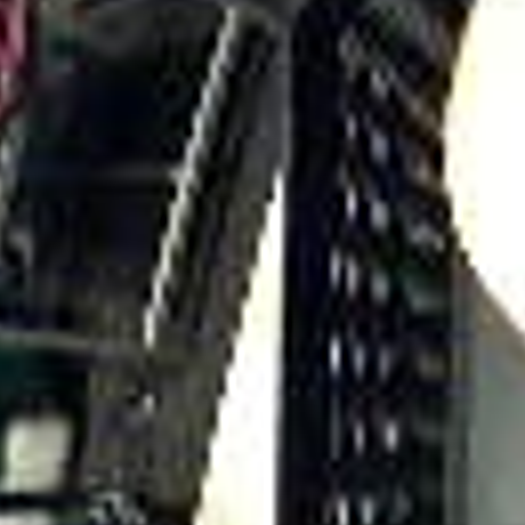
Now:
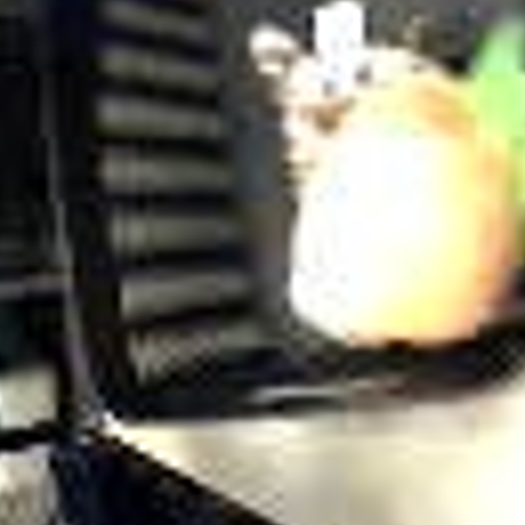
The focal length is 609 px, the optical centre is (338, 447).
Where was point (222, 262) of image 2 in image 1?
[421, 470]
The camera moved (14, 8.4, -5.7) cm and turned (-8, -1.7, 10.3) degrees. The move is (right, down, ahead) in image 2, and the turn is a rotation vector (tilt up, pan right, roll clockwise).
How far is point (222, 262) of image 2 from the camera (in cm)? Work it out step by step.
Match in image 1: (421, 470)
Lens distortion: too large to triangulate
Depth by eye ~ 41.3 cm
